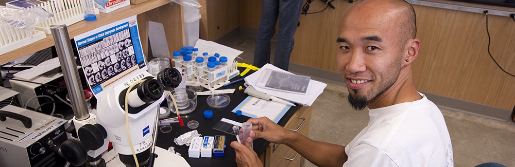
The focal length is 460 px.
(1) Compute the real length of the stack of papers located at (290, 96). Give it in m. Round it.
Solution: 0.3
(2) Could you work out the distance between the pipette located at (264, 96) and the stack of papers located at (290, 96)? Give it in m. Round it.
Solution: 0.1
